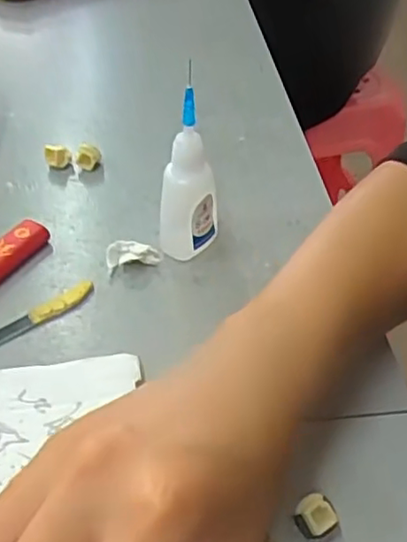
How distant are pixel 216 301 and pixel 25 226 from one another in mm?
112

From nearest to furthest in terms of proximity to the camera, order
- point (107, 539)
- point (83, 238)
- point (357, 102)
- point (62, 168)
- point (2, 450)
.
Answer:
point (107, 539), point (2, 450), point (83, 238), point (62, 168), point (357, 102)

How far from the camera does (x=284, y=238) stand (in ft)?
1.18

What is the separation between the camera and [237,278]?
13.32 inches

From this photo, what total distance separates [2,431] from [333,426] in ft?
0.47

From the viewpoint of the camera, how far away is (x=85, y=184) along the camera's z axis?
1.302 ft

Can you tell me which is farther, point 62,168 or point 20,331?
point 62,168

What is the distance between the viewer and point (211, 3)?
2.074ft

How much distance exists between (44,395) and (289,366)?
0.11 metres

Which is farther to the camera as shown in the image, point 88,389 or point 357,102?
point 357,102

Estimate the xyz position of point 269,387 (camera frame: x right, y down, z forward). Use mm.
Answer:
(24, 42, 224)

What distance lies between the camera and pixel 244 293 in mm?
330

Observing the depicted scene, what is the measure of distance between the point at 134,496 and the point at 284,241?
0.22 meters

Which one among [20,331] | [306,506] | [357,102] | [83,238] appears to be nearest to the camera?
[306,506]

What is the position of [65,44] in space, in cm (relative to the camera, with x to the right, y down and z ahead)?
(-12.4, -20.1, 59.4)

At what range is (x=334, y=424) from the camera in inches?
10.76

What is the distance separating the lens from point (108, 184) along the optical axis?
397mm

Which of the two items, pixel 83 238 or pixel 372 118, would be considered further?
pixel 372 118

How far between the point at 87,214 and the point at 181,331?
0.11 metres

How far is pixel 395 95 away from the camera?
1064mm

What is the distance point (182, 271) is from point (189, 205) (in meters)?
0.04

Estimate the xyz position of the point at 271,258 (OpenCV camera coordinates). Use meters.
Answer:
(0.037, -0.006, 0.345)

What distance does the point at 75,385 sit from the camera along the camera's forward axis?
279 millimetres
